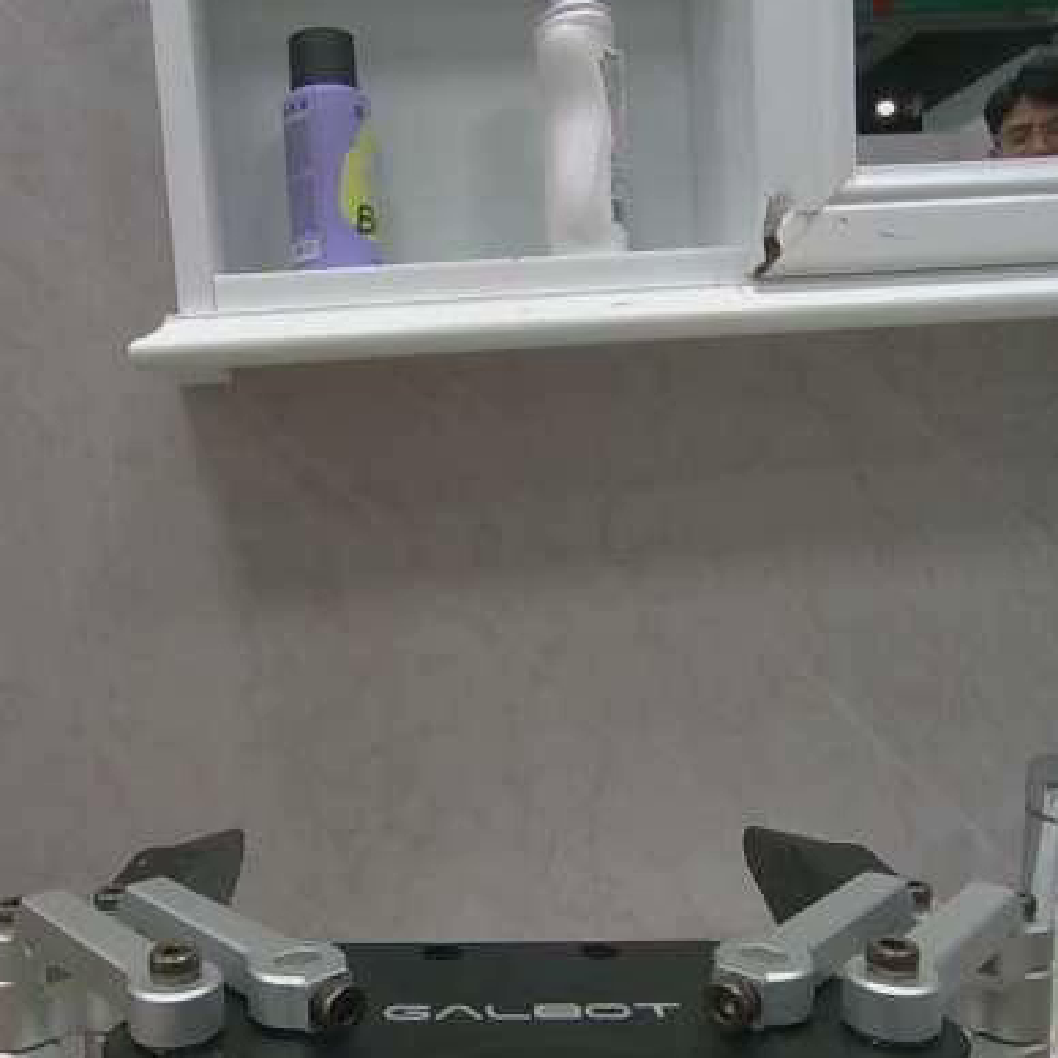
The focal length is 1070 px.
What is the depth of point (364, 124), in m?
0.524
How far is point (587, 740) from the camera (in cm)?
63.6
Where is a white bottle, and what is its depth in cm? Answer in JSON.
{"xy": [573, 31], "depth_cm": 50.5}
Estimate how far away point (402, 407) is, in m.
0.603
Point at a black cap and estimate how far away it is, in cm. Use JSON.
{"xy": [323, 55], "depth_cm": 51.5}
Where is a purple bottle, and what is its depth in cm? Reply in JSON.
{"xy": [331, 140], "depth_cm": 51.5}
